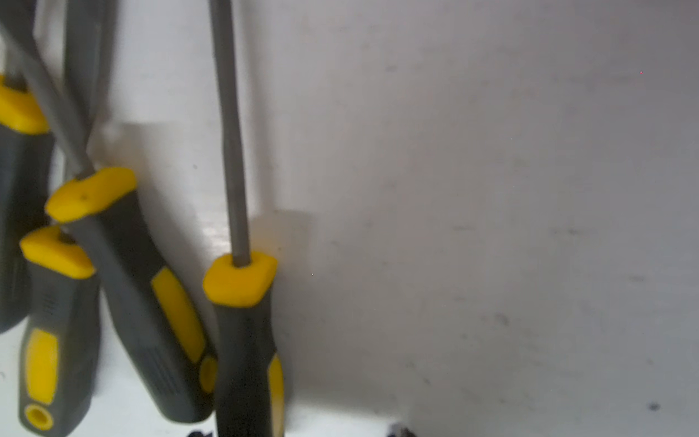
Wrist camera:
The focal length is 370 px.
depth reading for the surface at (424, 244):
3.2 inches
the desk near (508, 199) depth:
3.0 inches
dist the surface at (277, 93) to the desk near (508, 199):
1.9 inches
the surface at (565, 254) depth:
3.2 inches
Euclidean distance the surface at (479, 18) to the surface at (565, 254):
1.8 inches
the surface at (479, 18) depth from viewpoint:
2.6 inches
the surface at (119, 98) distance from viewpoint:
2.8 inches
